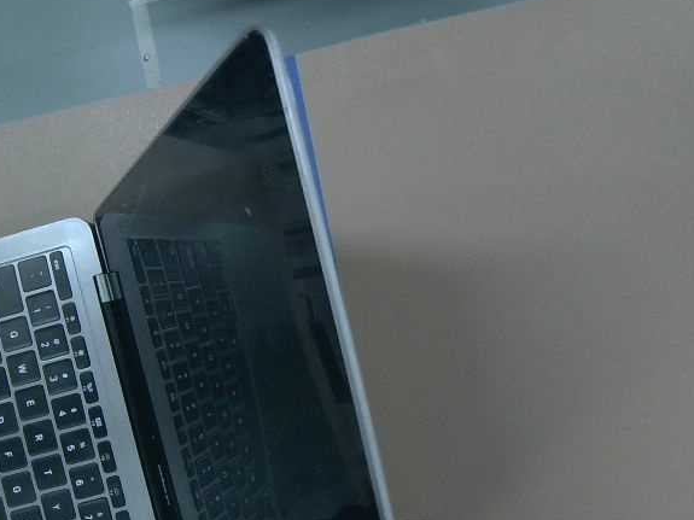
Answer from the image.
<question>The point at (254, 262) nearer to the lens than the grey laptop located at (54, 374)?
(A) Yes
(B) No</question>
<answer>A</answer>
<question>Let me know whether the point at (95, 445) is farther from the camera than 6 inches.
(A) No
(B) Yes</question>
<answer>B</answer>
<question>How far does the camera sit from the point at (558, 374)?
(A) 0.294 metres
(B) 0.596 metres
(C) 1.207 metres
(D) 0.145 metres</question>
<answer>A</answer>
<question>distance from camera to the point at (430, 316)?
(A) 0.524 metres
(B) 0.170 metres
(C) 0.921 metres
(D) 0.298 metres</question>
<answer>D</answer>
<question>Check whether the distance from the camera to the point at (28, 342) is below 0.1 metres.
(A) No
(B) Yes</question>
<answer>A</answer>
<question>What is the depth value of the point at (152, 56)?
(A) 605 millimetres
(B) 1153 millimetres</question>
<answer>B</answer>
